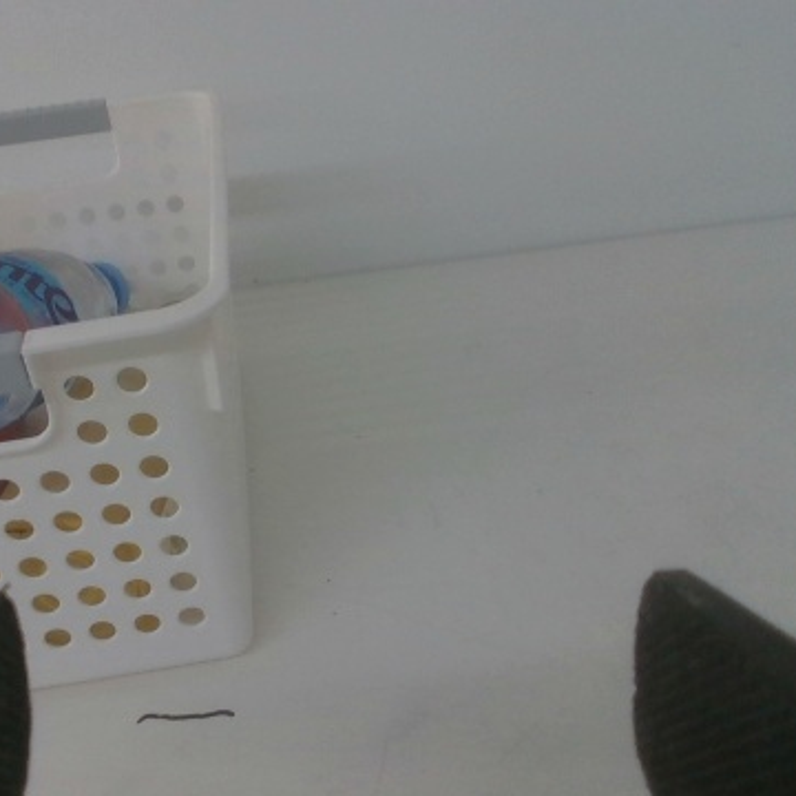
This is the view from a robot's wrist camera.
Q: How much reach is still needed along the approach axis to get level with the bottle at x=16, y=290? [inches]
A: 10.9 in
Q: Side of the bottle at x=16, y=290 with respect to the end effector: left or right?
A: Left
